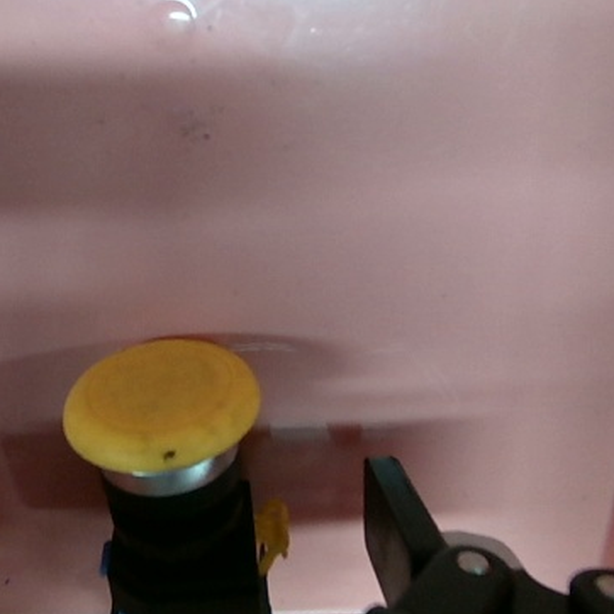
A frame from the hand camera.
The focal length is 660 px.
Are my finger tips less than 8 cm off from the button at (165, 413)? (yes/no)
Yes.
